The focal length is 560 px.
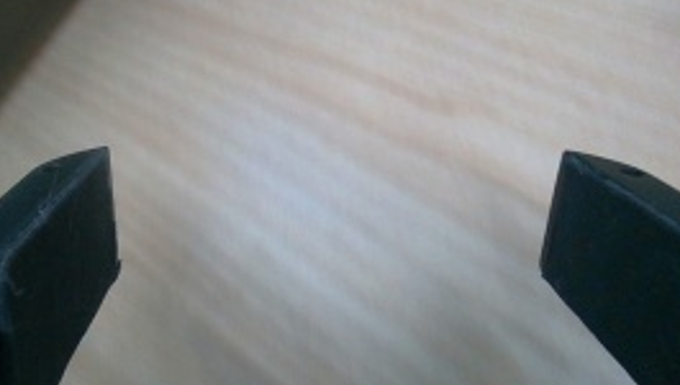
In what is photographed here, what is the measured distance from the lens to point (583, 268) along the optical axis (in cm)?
8.7

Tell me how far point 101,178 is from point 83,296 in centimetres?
1.8

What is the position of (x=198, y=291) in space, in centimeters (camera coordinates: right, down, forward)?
(-3.2, 2.2, 12.4)

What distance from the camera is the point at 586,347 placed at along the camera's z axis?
0.12m

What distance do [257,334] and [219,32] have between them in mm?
96

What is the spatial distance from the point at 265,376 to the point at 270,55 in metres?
0.09

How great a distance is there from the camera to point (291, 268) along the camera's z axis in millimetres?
127

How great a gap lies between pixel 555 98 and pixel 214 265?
9.8cm

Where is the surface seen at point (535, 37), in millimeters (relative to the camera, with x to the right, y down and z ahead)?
(55, -45, 165)

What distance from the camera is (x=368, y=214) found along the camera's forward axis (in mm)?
135

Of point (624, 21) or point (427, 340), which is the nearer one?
point (427, 340)

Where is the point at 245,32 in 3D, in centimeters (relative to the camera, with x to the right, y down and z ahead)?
(-2.9, -5.0, 16.8)

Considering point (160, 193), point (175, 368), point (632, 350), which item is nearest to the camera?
point (632, 350)

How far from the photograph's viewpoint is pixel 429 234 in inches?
5.19

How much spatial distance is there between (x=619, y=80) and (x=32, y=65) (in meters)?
0.17

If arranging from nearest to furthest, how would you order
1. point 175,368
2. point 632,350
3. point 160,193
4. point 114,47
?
point 632,350
point 175,368
point 160,193
point 114,47

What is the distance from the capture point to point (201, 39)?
16.6cm

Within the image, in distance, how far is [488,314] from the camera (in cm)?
12.2

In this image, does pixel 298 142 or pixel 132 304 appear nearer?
pixel 132 304

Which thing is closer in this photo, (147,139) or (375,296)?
(375,296)

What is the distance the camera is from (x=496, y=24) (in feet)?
0.55

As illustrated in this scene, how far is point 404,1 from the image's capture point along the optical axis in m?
0.17
